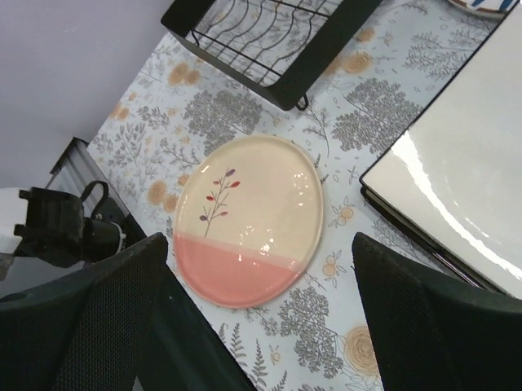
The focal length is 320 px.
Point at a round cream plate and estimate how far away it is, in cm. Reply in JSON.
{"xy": [249, 224], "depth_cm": 38.0}
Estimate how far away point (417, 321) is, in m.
0.09
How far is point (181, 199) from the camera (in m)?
0.44
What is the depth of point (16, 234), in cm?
34.6
